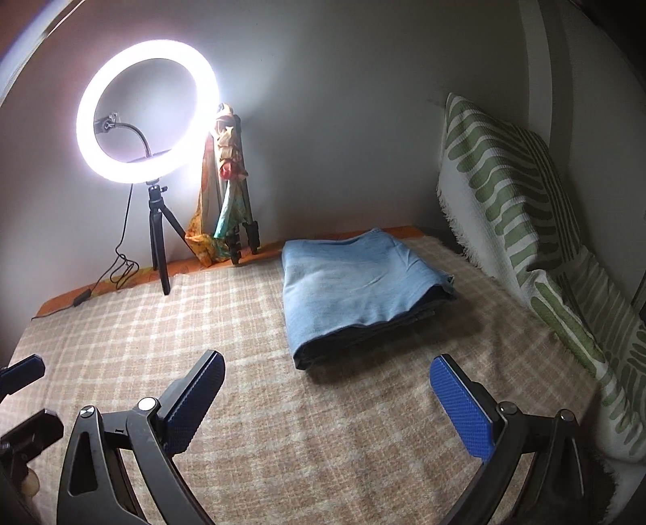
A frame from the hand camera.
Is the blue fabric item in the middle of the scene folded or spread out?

Folded

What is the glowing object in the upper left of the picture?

A ring light

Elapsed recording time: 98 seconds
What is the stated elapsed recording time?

98 seconds

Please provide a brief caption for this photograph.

Robot grippers facing a denim item on a checked surface

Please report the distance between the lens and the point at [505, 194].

17.8 inches

